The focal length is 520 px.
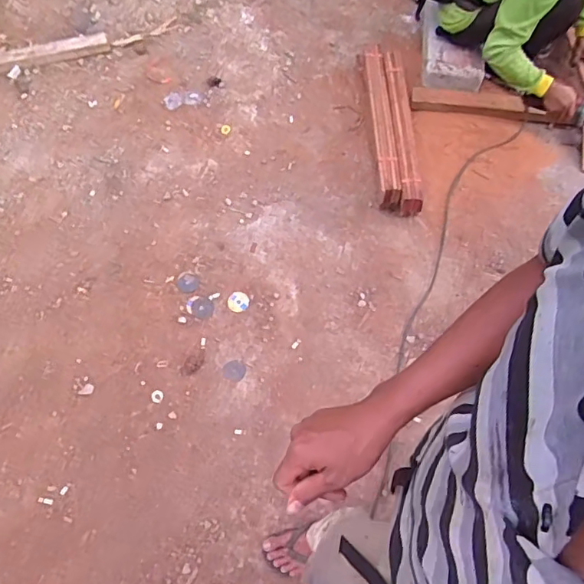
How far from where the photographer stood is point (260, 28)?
2176 mm

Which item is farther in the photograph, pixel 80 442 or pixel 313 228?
pixel 313 228

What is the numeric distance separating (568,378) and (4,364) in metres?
1.659

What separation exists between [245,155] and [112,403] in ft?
3.157

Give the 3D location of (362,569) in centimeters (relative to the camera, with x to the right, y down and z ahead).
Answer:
(9.7, 38.4, 70.2)

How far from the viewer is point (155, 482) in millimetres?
1417

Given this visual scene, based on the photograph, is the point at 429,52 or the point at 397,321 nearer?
the point at 397,321

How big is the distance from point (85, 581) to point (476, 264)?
1.457 metres

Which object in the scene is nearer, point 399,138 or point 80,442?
point 80,442

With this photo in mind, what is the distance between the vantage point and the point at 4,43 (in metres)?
2.165

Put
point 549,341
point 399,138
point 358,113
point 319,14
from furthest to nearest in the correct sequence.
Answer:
point 319,14, point 358,113, point 399,138, point 549,341

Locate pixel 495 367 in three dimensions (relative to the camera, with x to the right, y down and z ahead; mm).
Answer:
(129, 48, 325)

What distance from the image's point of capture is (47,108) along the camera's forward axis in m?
1.994

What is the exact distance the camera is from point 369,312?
1620 millimetres

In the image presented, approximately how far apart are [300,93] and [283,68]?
15.6 centimetres

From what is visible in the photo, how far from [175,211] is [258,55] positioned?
0.804 metres

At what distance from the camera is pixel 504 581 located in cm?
26.9

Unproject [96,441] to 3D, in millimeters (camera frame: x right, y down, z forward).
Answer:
(-551, 422, 1464)

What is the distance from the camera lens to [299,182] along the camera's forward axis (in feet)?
6.018

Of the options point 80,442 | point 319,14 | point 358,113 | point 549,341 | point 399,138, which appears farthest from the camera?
point 319,14

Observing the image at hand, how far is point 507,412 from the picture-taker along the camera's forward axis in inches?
11.61

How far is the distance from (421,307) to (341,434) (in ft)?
3.878

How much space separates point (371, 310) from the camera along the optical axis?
1.619 meters
